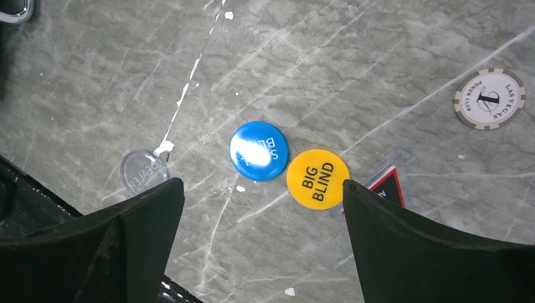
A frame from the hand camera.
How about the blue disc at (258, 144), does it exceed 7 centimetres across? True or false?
false
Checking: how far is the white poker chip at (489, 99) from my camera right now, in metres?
0.18
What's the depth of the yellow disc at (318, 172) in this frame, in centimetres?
22
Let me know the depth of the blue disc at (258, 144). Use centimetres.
22
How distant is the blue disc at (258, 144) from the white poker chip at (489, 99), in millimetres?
163
